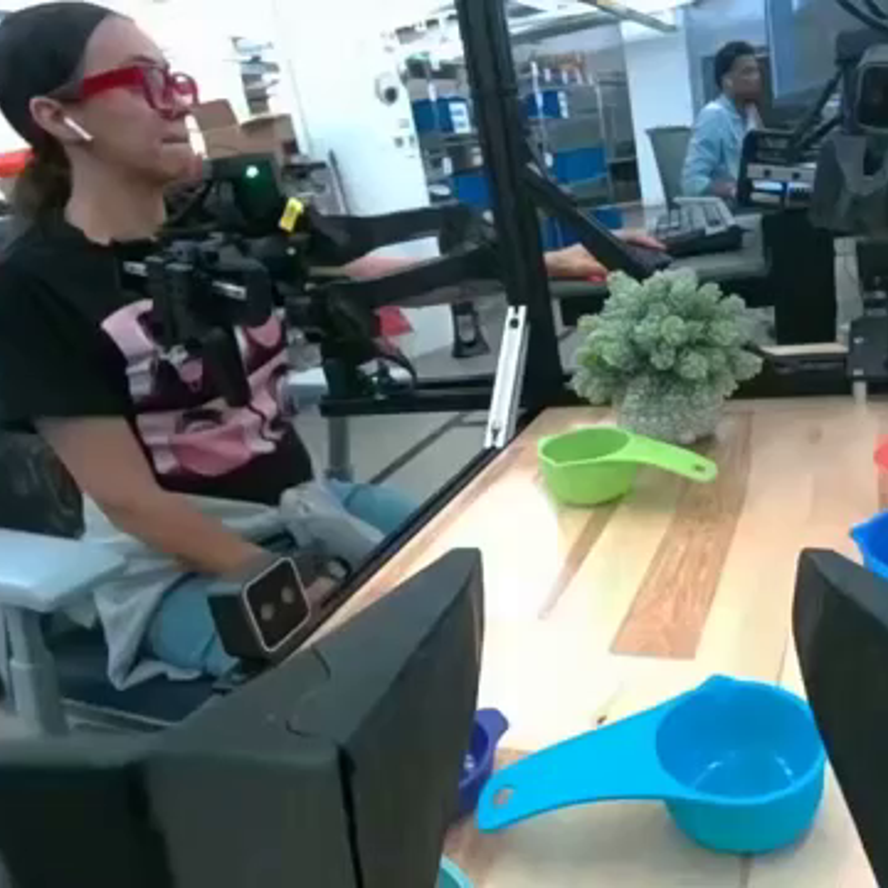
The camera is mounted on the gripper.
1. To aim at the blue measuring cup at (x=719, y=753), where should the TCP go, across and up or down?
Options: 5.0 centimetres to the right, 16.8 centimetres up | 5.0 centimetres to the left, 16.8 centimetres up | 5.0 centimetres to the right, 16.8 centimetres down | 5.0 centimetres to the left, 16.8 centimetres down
5.0 centimetres to the right, 16.8 centimetres down
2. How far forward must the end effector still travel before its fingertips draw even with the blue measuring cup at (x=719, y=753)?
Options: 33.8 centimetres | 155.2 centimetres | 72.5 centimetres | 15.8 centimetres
15.8 centimetres
